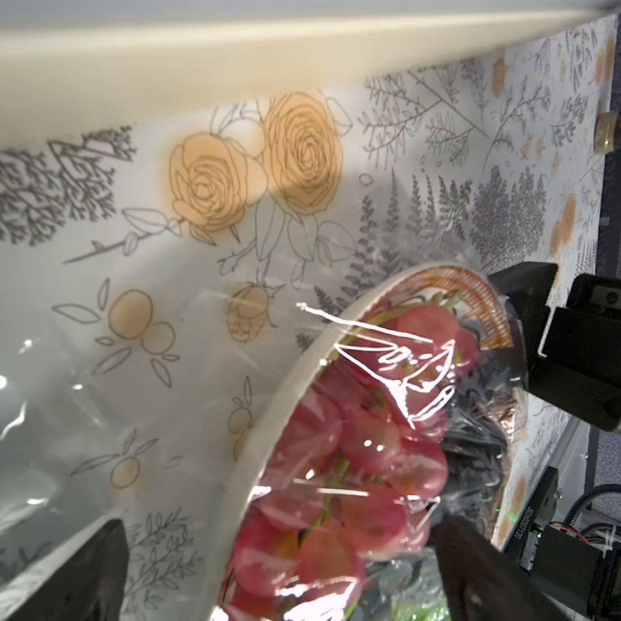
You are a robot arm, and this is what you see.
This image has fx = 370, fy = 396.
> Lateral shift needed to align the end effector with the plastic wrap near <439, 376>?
5.1 cm right
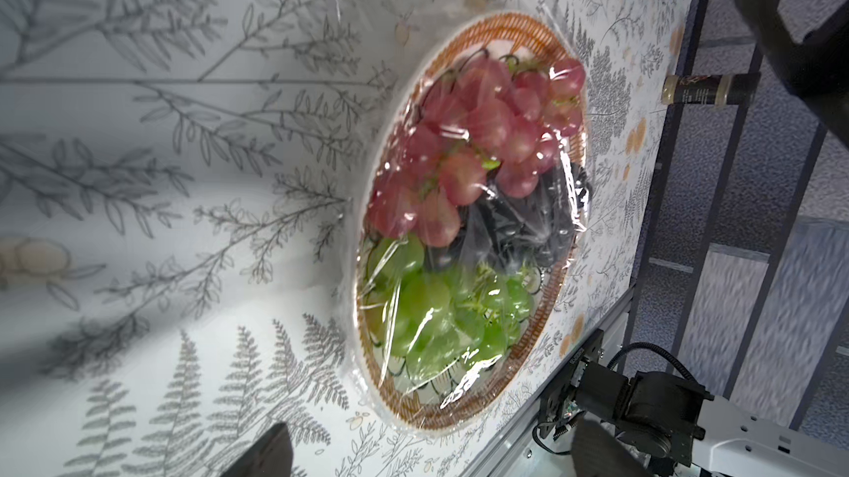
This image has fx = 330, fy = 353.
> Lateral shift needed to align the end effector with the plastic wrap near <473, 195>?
1.7 cm right
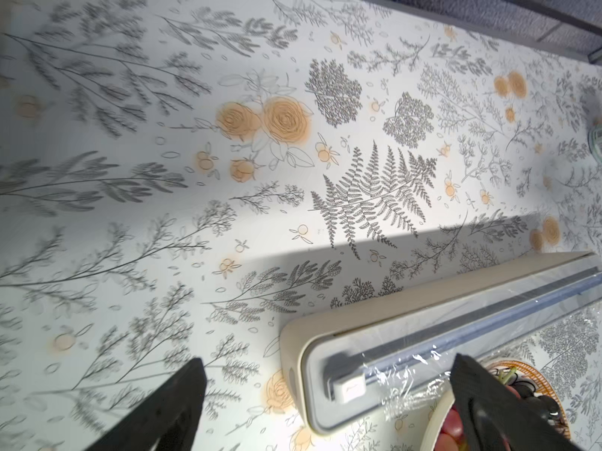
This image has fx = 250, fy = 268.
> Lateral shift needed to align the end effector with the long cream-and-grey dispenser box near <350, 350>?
1.4 cm right
